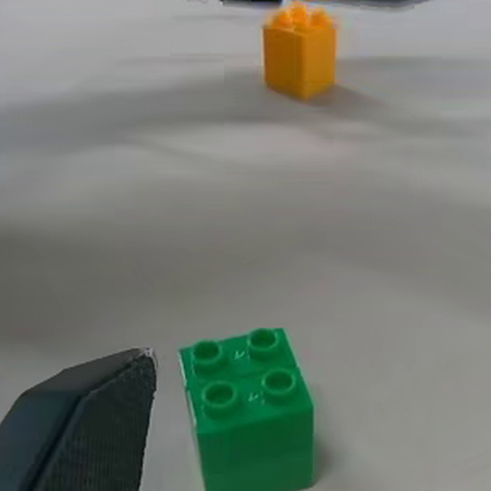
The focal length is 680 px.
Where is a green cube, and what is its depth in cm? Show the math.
Position in the image: (252, 406)
Opposite edges: (195, 427), (312, 406)
Size in the image = √((312 - 195)² + (427 - 406)²) = 119 px
Real size ≈ 2.9 cm
Depth = focal length · real size / size in the image = 680 · 2.9 / 119 = 16.6 cm
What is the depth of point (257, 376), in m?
0.18
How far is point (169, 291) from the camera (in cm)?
24.8
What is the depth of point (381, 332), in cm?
23.5
